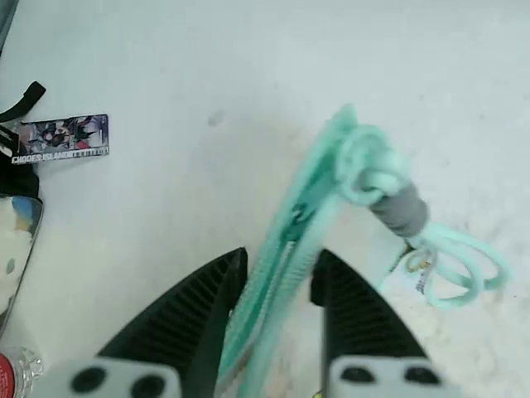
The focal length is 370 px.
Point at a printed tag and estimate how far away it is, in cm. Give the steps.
Position in the image: (62, 137)
Endpoints: (58, 119), (62, 158)
Span in the image = sqrt((62 - 58)^2 + (158 - 119)^2) = 39 px
Actual span: about 4.6 cm
Distance from the camera = focal length * actual span / span in the image = 370 * 4.6 / 39 = 43.6 cm
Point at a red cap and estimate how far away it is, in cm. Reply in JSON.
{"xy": [7, 366], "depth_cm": 33.1}
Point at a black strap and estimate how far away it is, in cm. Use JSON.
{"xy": [21, 103], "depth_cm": 45.5}
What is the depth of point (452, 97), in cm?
30.7
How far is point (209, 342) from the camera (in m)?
0.097
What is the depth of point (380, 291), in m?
0.295
